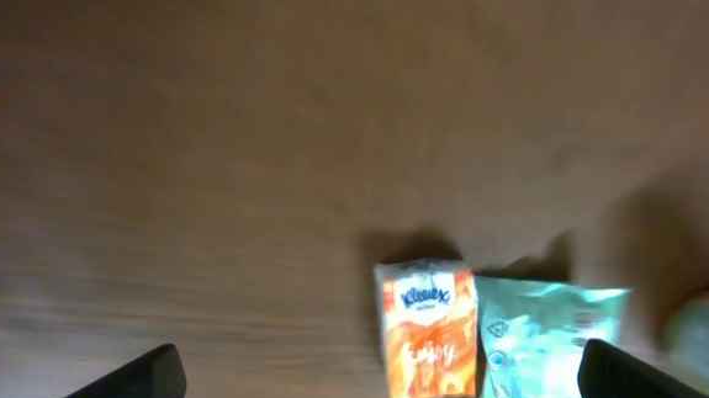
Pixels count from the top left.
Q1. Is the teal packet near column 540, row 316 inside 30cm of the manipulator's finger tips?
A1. yes

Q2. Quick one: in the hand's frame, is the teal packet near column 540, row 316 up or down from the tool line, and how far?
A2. You'd move 7.0cm down.

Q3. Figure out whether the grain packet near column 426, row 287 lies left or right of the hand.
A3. Right, as far as I can tell.

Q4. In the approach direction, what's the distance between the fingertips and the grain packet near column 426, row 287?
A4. 10.2cm forward.

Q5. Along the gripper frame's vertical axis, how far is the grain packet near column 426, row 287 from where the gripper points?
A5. It's 5.0cm down in the gripper's frame.

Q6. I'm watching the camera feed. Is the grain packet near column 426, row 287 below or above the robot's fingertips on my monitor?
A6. The grain packet near column 426, row 287 appears above the robot's fingertips in the shot.

